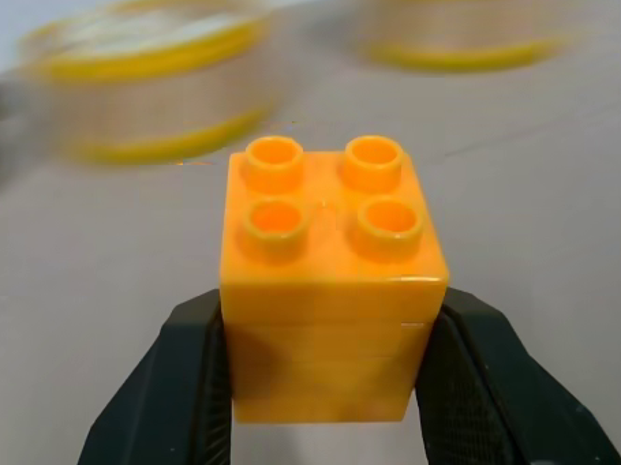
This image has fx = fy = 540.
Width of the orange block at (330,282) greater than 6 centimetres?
no

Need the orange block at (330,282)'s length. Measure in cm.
4.7 centimetres

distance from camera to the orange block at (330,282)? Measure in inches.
2.9 inches

